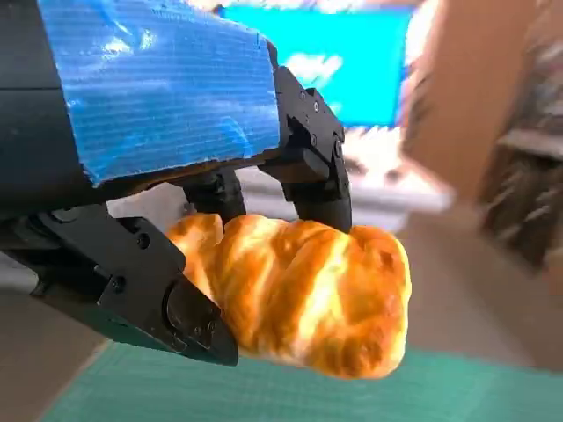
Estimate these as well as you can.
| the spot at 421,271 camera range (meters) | 2.007 |
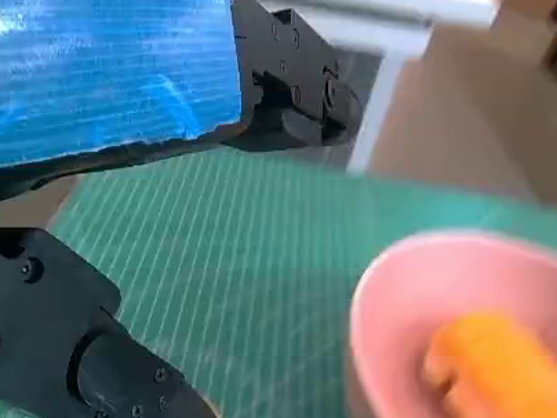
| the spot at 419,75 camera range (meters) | 2.588 |
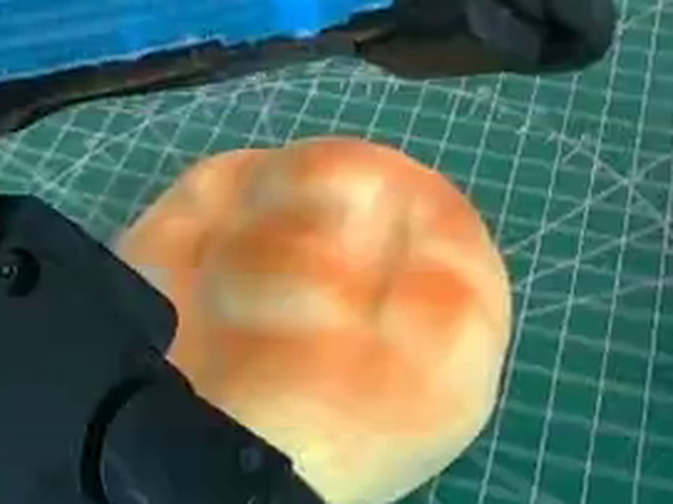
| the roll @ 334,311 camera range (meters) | 0.168 |
